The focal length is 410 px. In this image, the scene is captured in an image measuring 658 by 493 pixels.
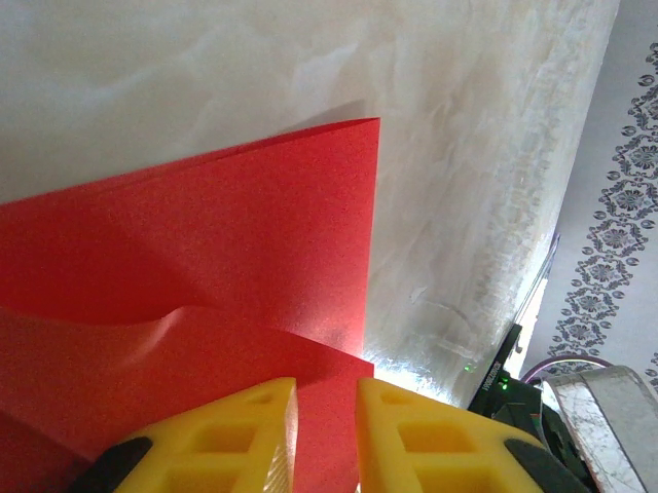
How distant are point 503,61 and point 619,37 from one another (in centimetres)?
43.9

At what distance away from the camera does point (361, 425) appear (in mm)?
83

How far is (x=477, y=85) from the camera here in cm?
14.9

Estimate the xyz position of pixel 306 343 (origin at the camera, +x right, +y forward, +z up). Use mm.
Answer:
(-4, 96, -22)

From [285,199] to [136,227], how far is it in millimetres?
29

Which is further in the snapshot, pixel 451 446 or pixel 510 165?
pixel 510 165

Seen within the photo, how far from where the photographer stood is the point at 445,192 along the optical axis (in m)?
0.153

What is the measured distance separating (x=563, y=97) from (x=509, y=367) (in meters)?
0.308

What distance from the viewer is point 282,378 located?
0.088 metres

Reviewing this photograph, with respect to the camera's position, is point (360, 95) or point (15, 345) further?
point (360, 95)

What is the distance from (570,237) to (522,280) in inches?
9.96

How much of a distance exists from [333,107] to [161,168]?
41mm

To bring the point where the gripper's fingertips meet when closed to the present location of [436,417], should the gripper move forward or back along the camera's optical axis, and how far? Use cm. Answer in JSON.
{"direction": "back", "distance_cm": 2.3}

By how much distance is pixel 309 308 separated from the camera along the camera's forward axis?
0.094 meters

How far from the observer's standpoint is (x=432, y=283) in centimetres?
17.3

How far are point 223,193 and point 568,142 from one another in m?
0.427

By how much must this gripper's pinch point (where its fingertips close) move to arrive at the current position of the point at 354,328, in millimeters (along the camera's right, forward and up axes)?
(8, 22, 12)

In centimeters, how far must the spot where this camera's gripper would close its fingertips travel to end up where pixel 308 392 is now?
0.9

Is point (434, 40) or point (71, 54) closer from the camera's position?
point (71, 54)

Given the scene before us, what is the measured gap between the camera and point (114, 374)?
0.059 meters

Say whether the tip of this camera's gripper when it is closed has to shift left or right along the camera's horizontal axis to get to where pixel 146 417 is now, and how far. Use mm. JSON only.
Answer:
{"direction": "left", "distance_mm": 30}

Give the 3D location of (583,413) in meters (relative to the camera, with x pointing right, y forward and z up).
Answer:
(0.070, 0.107, -0.044)

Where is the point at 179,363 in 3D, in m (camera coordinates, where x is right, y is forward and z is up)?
(-0.024, 0.068, -0.019)

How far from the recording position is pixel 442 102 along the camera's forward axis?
127 mm

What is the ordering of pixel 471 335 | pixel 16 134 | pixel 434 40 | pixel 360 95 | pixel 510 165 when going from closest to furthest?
pixel 16 134 < pixel 360 95 < pixel 434 40 < pixel 510 165 < pixel 471 335

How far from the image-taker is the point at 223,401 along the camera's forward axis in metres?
0.077

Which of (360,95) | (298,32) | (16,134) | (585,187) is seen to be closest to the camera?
(16,134)
